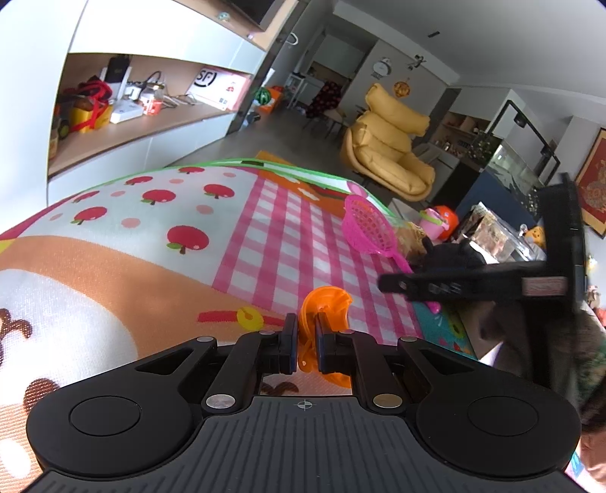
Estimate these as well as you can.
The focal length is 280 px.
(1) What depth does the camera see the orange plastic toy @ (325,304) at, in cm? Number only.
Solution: 14.2
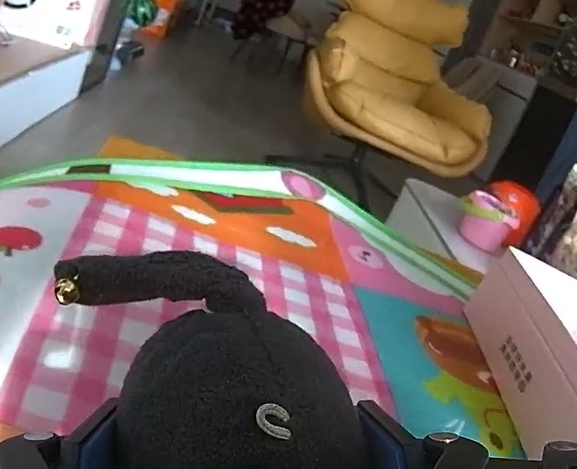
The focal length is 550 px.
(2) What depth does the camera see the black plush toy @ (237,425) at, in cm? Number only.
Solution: 10.1
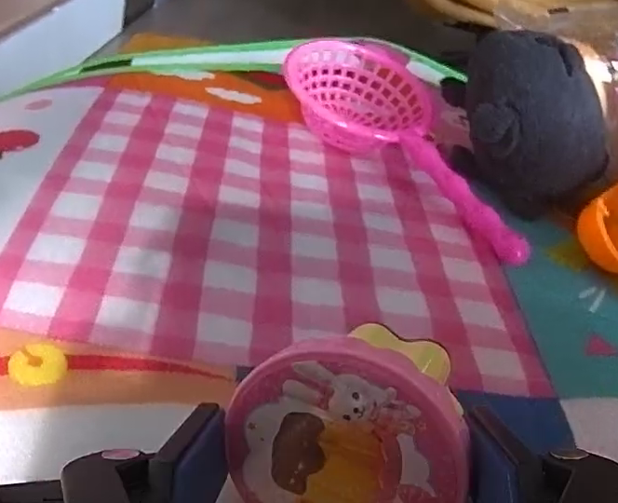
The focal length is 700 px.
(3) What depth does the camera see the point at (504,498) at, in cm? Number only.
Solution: 10.2
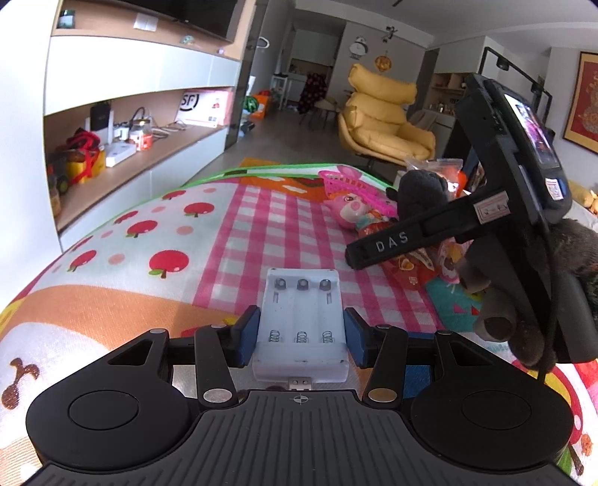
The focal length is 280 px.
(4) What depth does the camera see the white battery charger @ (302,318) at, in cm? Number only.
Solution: 13.7
